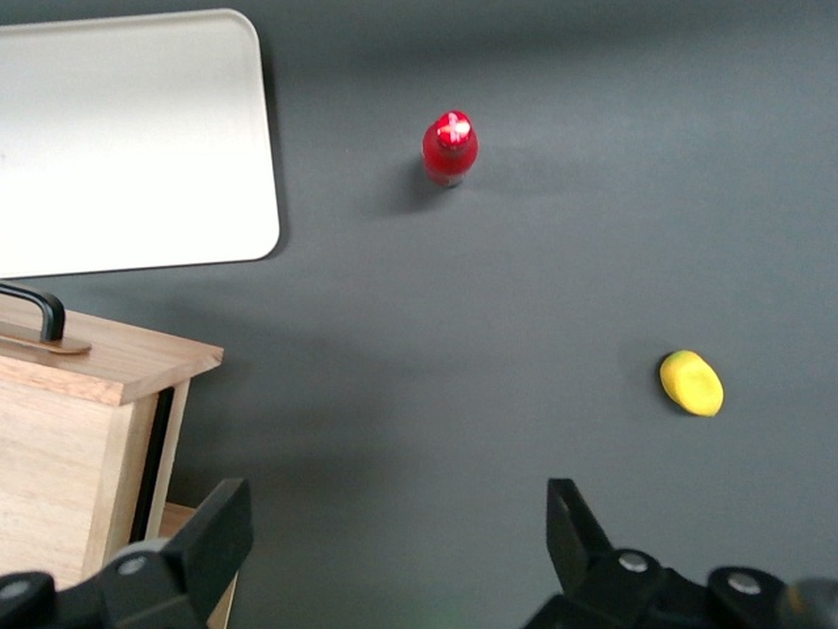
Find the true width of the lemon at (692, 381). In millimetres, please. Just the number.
59
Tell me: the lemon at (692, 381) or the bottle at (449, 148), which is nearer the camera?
bottle
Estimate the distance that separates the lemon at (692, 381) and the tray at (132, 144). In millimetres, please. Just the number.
699
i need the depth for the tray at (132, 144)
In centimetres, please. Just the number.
57.6
